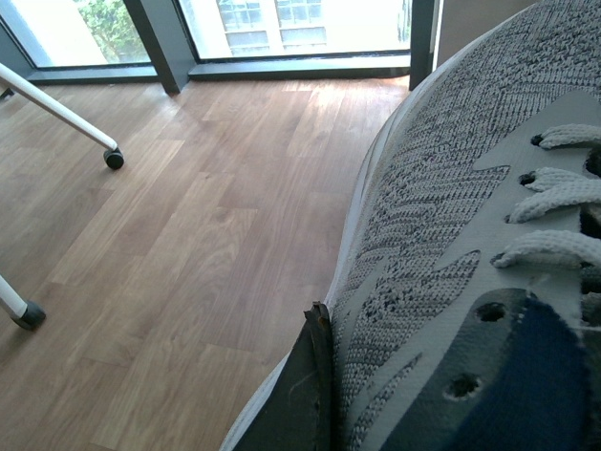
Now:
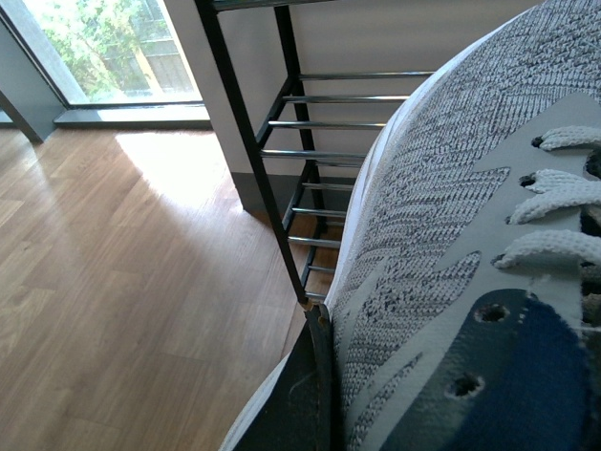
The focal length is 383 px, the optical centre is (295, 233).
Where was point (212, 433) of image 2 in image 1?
[214, 435]
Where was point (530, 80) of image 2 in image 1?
moved
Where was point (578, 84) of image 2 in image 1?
moved
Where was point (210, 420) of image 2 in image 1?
[212, 423]
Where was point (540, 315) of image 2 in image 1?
on the gripper
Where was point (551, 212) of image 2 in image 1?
on the gripper
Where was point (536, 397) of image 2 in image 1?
on the gripper
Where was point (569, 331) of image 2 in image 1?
on the gripper
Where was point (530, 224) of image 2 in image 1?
on the gripper
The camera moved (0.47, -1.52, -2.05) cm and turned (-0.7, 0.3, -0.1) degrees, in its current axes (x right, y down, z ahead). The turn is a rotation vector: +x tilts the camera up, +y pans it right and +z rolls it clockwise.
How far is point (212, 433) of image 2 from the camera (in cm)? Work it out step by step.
In image 1: (214, 435)
Lens distortion: small
Without the rotation = (214, 435) rotated by (0.7, -0.3, 0.1) degrees = (212, 429)
Parallax in y = 429 - 433 = -4 px, too small to triangulate
Depth by eye: about 60.4 cm
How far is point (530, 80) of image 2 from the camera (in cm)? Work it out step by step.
In image 1: it moved, so can't triangulate
Depth by eye: about 10.4 cm
